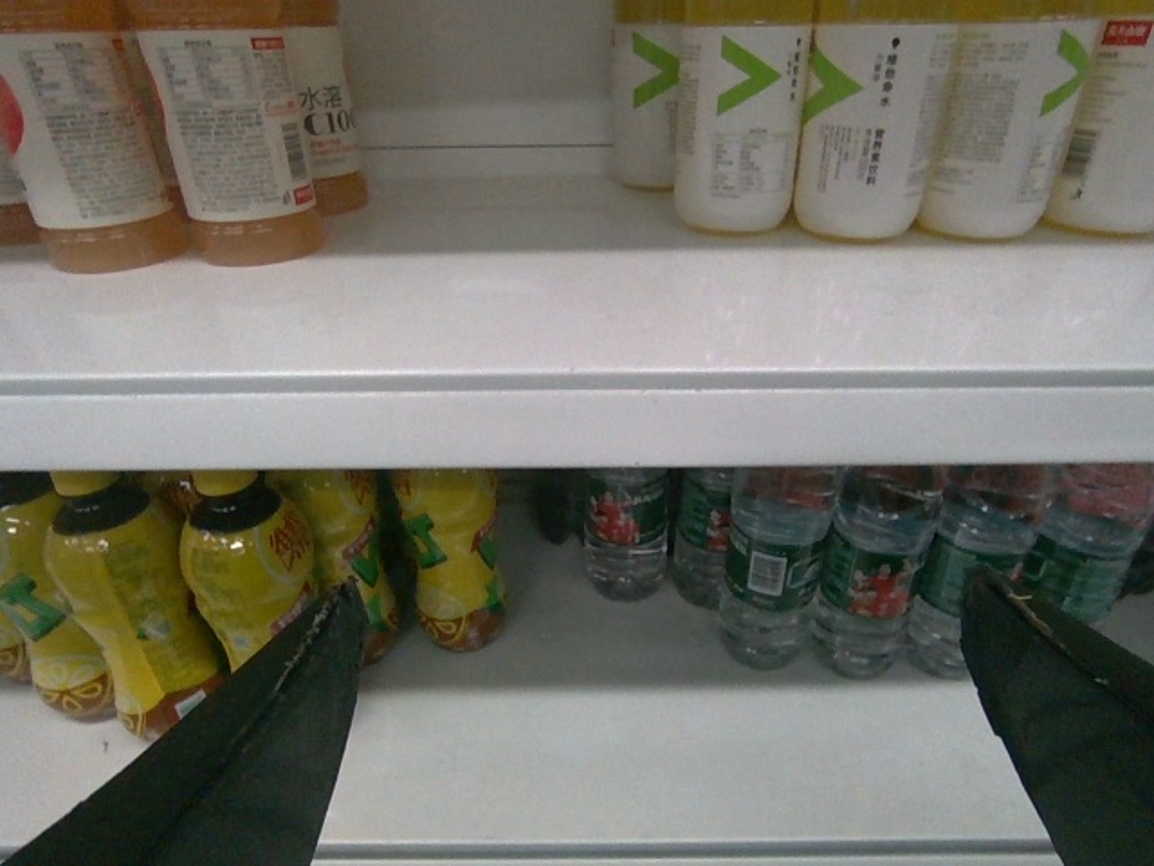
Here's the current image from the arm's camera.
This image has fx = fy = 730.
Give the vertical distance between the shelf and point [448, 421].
28.1cm.
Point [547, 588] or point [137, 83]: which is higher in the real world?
Point [137, 83].
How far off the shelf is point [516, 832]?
0.0cm.
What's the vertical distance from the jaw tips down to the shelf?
33.8cm.
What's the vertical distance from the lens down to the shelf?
41.2cm.
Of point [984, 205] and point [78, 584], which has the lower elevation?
Point [78, 584].
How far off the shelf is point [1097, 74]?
37.7cm.
